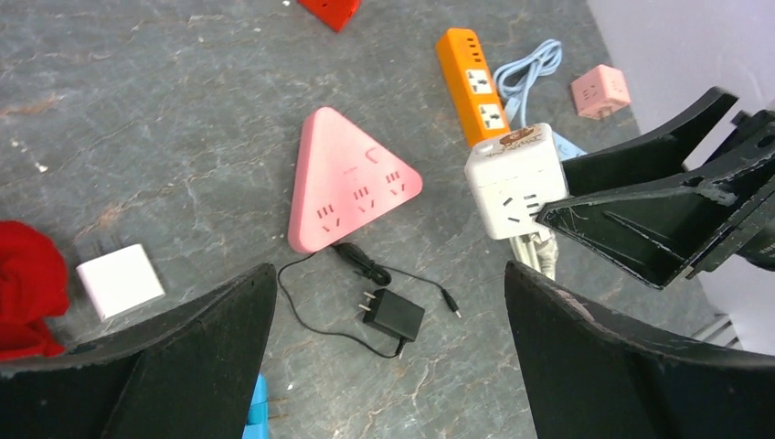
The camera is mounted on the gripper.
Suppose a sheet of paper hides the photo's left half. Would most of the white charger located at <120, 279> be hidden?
yes

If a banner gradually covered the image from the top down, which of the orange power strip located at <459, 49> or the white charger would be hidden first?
the orange power strip

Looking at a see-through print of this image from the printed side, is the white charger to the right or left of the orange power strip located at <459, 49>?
left

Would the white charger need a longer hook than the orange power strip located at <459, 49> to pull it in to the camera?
no

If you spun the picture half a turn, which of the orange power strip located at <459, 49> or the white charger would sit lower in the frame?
the orange power strip

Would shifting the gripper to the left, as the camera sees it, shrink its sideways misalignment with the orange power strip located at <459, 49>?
no

